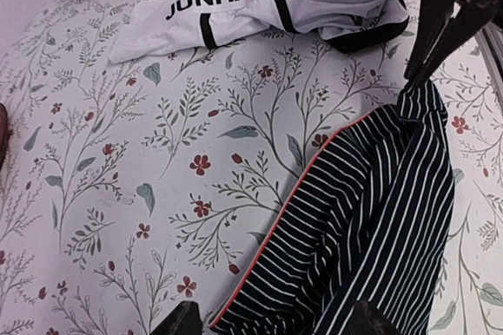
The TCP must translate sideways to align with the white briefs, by 0.015 meters to the left.
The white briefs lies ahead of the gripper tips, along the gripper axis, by 0.235 meters.
